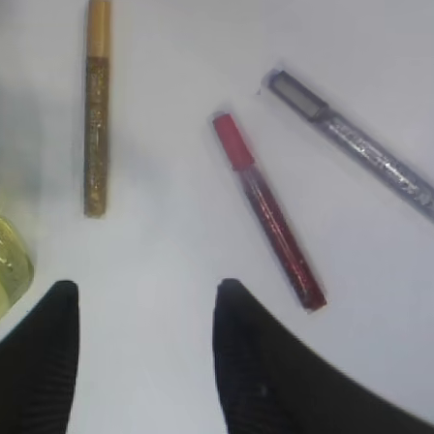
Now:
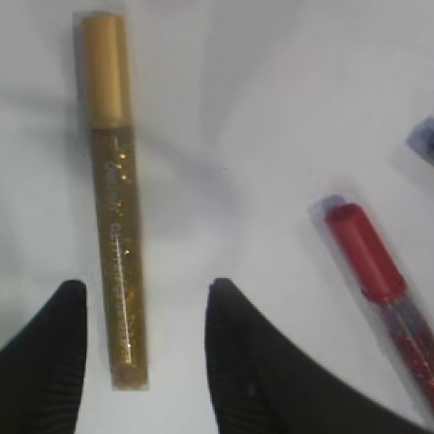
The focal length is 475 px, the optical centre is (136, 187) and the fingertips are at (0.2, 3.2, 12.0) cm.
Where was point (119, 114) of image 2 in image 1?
[102, 50]
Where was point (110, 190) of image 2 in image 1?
[93, 90]
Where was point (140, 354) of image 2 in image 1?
[102, 194]
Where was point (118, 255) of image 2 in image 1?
[94, 127]
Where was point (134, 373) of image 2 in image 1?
[97, 205]
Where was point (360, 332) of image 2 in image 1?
[233, 195]
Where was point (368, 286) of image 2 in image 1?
[232, 160]
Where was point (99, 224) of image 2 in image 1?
[85, 109]
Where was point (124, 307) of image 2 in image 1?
[94, 158]
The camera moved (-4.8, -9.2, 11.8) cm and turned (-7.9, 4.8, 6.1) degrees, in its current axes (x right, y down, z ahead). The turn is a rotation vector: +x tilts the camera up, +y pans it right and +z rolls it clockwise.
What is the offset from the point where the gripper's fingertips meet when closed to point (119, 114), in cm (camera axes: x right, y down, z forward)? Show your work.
In image 1: (102, 50)
Lens distortion: small
Corrected for the turn = (102, 50) rotated by (7.9, -4.8, -6.1) degrees = (40, -19)
Parallax in y = -19 - 114 = -133 px
Pixels from centre = -19 - 187 = -206 px
Depth = (focal length × move down - pixels from centre × move ahead) / parallax = (475 × (-9.2) - (-206) × 11.8) / (-133) = (-4370 - (-2430.8)) / (-133) = -1939.2 / (-133) = 14.6 cm
Right of the camera = (x - centre x) × depth / focal length = (119 - 136) × 14.6 / 475 = -0.5 cm
Down from the camera = (y - centre y) × depth / focal length = (114 - 187) × 14.6 / 475 = -2.2 cm
From the fingertips = (right, down, depth) - fingertips = (-0.5, -2.2, 14.6) - (0.2, 3.2, 12.0) = (-0.7, -5.4, 2.6) cm
Between the fingers? no
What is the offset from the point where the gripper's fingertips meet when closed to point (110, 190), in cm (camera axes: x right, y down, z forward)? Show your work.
In image 1: (93, 90)
Lens distortion: small
Corrected for the turn = (93, 90) rotated by (7.9, -4.8, -6.1) degrees = (36, 25)
Parallax in y = 25 - 190 = -165 px
Pixels from centre = 25 - 187 = -162 px
Depth = (focal length × move down - pixels from centre × move ahead) / parallax = (475 × (-9.2) - (-162) × 11.8) / (-165) = (-4370 - (-1911.6)) / (-165) = -2458.4 / (-165) = 14.9 cm
Right of the camera = (x - centre x) × depth / focal length = (110 - 136) × 14.9 / 475 = -0.8 cm
Down from the camera = (y - centre y) × depth / focal length = (190 - 187) × 14.9 / 475 = 0.1 cm
From the fingertips = (right, down, depth) - fingertips = (-0.8, 0.1, 14.9) - (0.2, 3.2, 12.0) = (-1.0, -3.1, 2.9) cm
Between the fingers? no
